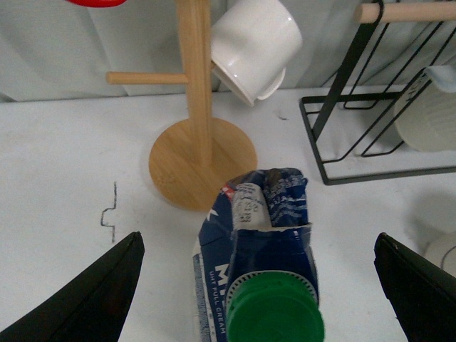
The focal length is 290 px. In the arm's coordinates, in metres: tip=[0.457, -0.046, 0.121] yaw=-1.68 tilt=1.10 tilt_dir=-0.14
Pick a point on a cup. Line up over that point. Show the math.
Cup: pixel (257, 38)
Where the gripper would land: (253, 235)
Gap right in the image ≈ 0.014 m
Gap up in the image ≈ 0.166 m
Image right, in the arm's axes = (cos(yaw), sin(yaw)) = (cos(-1.68), sin(-1.68)) = (-0.109, -0.994)
Image up, in the arm's axes = (-sin(yaw), cos(yaw)) = (0.994, -0.109)
Move = gap right × image right + gap up × image up = 0.014 × (-0.109, -0.994) + 0.166 × (0.994, -0.109) = (0.163, -0.032) m
New position = tip + move = (0.457, -0.046) + (0.163, -0.032) = (0.620, -0.078) m
Distance to move = √(0.163² + (-0.032)²) = 0.166 m
Already lined up (within 0.02 m)? 0.166 ≥ 0.02, so no
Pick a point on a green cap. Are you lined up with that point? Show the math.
Green cap: pixel (273, 308)
Where the gripper would land: (253, 235)
Gap right in the image ≈ 0.004 m
Gap up in the image ≈ -0.025 m
Image right, in the arm's axes = (cos(yaw), sin(yaw)) = (cos(-1.68), sin(-1.68)) = (-0.109, -0.994)
Image up, in the arm's axes = (-sin(yaw), cos(yaw)) = (0.994, -0.109)
Move = gap right × image right + gap up × image up = 0.004 × (-0.109, -0.994) + (-0.025) × (0.994, -0.109) = (-0.025, -0.001) m
New position = tip + move = (0.457, -0.046) + (-0.025, -0.001) = (0.432, -0.047) m
Distance to move = √((-0.025)² + (-0.001)²) = 0.025 m
Lined up (within 0.02 m)? 0.025 ≥ 0.02, so no
